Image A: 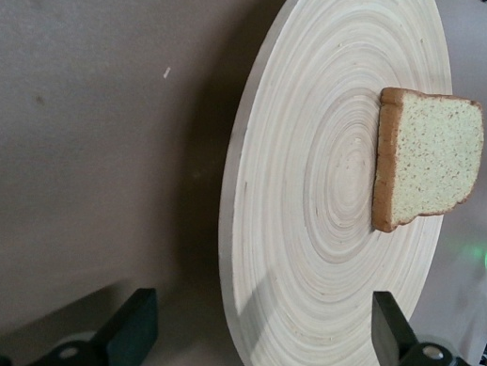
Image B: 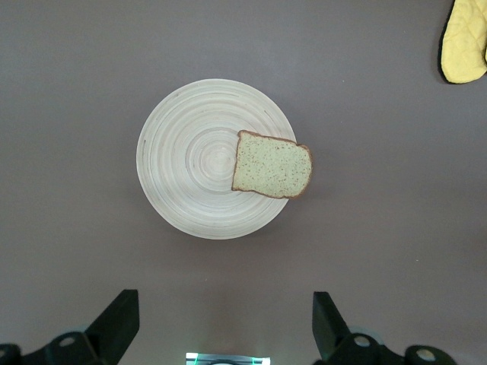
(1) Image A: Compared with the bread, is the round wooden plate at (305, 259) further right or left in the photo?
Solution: left
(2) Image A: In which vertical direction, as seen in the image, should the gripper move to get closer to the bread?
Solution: up
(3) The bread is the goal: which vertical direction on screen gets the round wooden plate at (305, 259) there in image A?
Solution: up
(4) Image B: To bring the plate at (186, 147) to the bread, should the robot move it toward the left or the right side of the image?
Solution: right
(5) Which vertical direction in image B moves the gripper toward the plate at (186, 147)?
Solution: up
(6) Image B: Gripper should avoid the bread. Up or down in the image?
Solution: down
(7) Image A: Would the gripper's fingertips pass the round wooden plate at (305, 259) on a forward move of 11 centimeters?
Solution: Yep.
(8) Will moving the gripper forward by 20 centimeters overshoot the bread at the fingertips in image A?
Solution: Yep.
